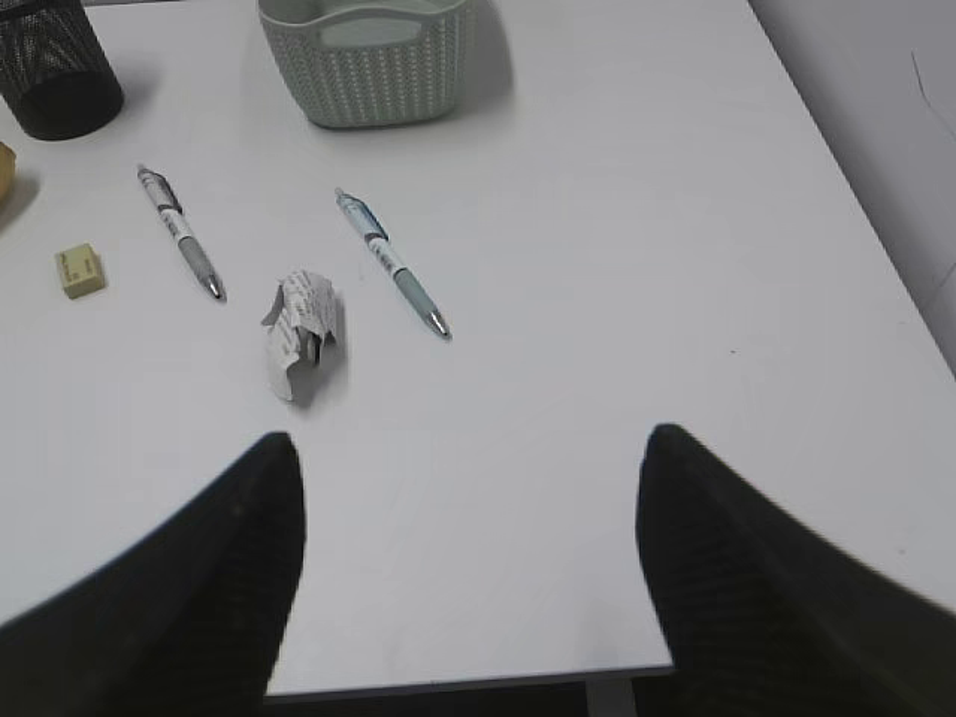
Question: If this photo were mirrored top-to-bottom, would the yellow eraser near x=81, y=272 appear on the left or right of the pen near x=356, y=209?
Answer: Left.

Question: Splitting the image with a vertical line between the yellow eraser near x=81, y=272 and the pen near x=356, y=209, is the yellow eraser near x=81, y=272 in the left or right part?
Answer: Left.

